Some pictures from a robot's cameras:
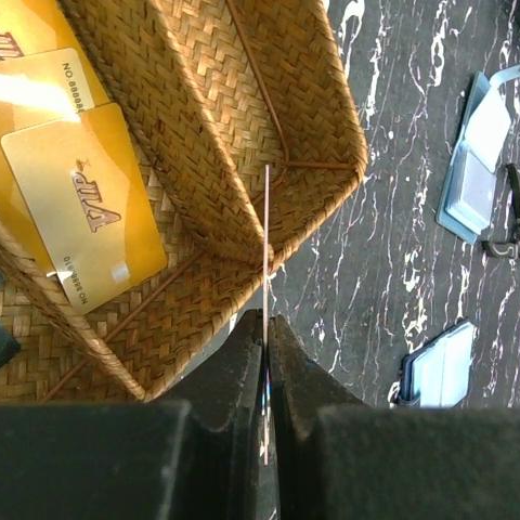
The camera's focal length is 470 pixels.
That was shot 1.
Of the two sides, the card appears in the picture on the left.
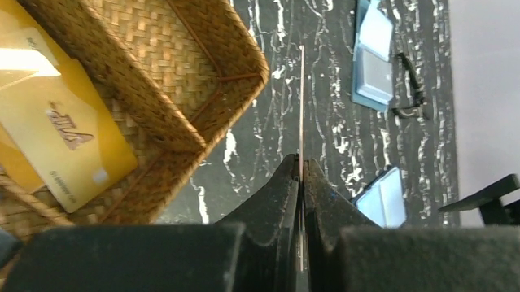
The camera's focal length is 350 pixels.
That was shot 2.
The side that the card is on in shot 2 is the left.
